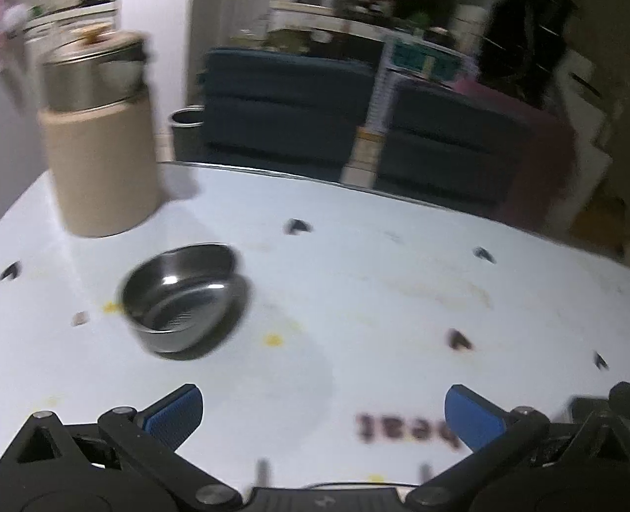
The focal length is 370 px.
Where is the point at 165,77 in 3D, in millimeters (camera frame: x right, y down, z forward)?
(-852, -1048, 1818)

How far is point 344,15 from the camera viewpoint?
1639 mm

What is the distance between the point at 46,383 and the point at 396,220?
0.46m

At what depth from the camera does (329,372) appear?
0.31 m

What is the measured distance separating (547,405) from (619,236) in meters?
2.86

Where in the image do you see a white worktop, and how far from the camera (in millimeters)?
(374, 263), 428 millimeters

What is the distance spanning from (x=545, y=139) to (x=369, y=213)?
1.78 m

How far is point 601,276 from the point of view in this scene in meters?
0.53

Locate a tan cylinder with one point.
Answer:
[103, 174]

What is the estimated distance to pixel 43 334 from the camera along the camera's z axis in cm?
28.2

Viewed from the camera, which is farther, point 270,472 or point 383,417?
point 383,417

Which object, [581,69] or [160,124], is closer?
[581,69]

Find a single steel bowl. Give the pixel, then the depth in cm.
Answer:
(182,297), 33.1 cm

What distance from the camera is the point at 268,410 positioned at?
0.28 meters

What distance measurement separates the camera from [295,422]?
272 mm

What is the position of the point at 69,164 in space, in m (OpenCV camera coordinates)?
(-0.257, -0.105, 0.318)

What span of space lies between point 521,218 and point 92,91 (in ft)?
7.57

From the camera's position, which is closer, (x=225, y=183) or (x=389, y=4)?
(x=225, y=183)

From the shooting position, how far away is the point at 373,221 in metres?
0.49

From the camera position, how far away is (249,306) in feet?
1.16
